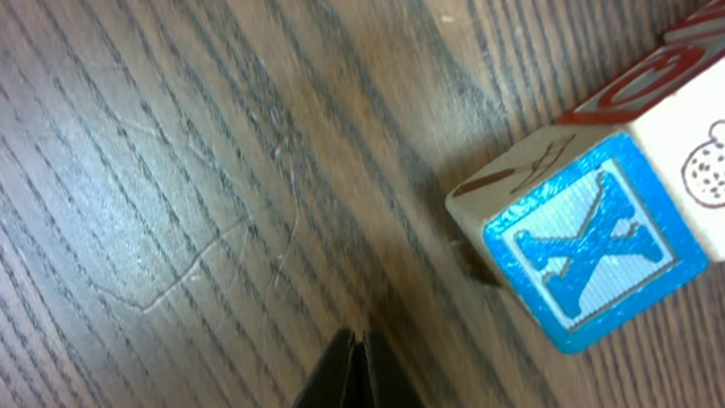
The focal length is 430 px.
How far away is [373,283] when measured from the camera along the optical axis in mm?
106

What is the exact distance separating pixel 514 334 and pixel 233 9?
103 millimetres

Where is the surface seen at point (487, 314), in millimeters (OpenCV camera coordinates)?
(31, 28, 108)

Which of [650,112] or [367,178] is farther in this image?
[367,178]

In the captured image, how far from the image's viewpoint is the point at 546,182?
72 mm

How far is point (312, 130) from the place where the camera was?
0.10 metres

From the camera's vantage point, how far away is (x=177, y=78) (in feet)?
0.32

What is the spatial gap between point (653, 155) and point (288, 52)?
7.4cm

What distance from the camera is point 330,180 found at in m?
0.10

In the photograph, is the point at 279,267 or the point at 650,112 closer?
the point at 650,112

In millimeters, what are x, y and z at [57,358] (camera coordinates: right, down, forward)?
(-79, 40, 110)

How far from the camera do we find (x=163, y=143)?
3.92 inches

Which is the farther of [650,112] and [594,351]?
[594,351]

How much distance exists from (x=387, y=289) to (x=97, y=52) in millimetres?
88

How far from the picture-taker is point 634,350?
109mm

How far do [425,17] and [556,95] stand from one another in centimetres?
3.5

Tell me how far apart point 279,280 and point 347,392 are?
0.04 metres

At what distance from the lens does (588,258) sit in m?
0.07

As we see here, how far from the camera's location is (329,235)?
0.341 feet

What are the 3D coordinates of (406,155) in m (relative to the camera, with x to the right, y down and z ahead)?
(0.010, -0.011, 0.100)

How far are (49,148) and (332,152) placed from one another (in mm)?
67
